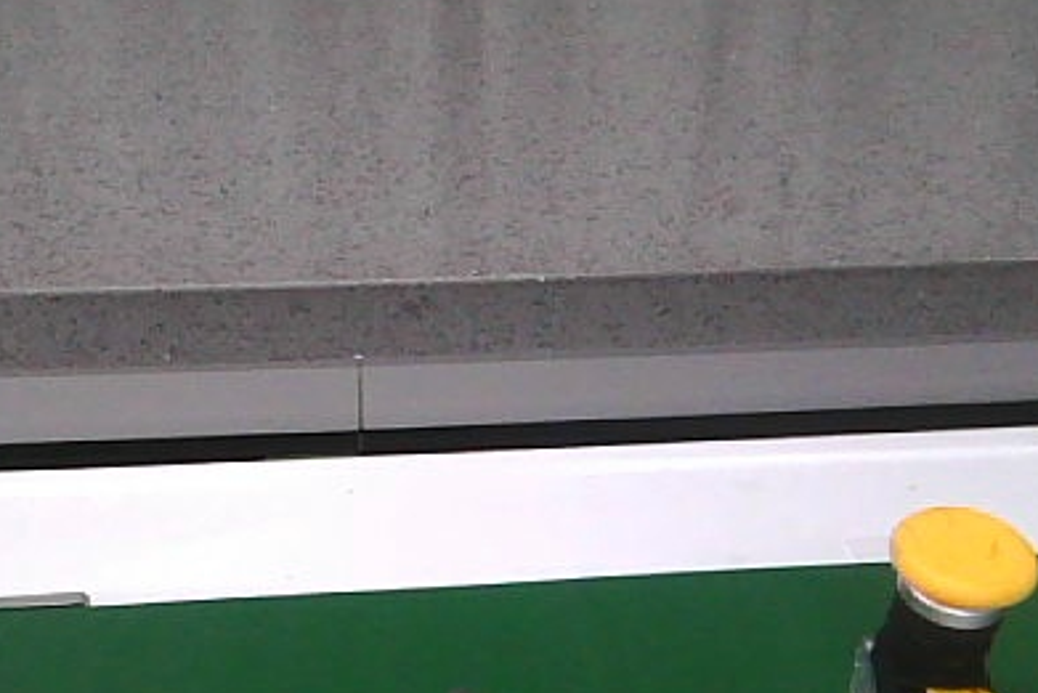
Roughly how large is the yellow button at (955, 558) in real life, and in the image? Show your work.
Real size ~ 3.8 cm
Edge pixels: (893, 558), (1036, 558)
Size in pixels = 1036 - 893 = 143 px
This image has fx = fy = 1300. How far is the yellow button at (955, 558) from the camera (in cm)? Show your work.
Distance from the camera = focal length * real size / size in pixels = 1300 * 3.8 / 143 = 34.5 cm
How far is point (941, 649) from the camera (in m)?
0.368
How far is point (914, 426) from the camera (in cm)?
64.3
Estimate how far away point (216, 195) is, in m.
0.622
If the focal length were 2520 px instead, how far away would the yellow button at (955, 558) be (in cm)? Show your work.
Distance from the camera = focal length * real size / size in pixels = 2520 * 3.8 / 143 = 67.0 cm
